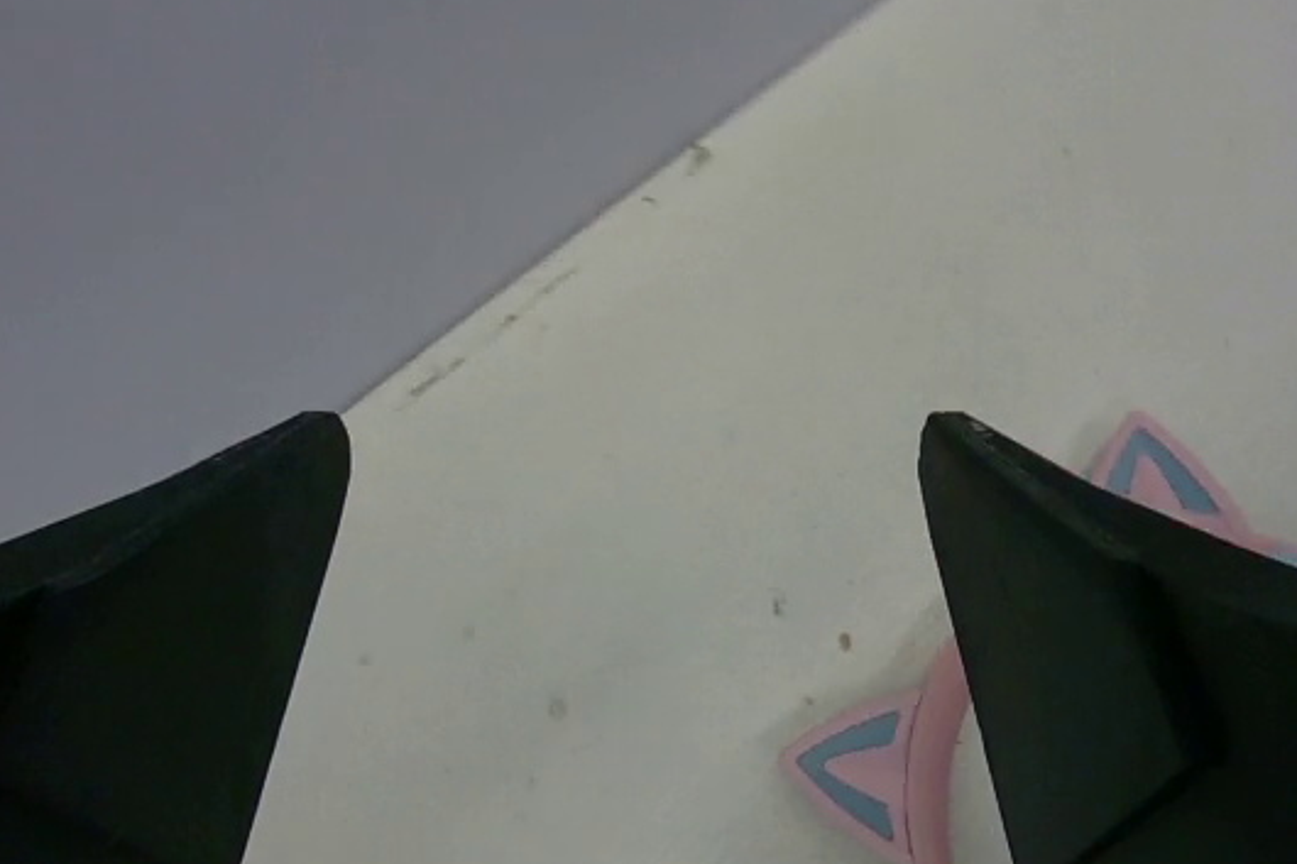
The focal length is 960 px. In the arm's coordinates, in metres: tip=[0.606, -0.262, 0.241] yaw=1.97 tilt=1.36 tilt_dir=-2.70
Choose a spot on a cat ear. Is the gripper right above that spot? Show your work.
Cat ear: at (847, 764)
Spot straight below the gripper: (775, 647)
Gap right in the picture ≈ 0.021 m
Gap up in the picture ≈ -0.039 m
Picture right, in the arm's axes = (cos(yaw), sin(yaw)) = (cos(1.97), sin(1.97)) = (-0.389, 0.921)
Picture up, in the arm's axes = (-sin(yaw), cos(yaw)) = (-0.921, -0.389)
Move = gap right × picture right + gap up × picture up = 0.021 × (-0.389, 0.921) + (-0.039) × (-0.921, -0.389) = (0.028, 0.035) m
New position = tip + move = (0.606, -0.262) + (0.028, 0.035) = (0.634, -0.227) m
Distance to move = √(0.028² + 0.035²) = 0.045 m
Lined up (within 0.02 m)? 0.045 ≥ 0.02, so no
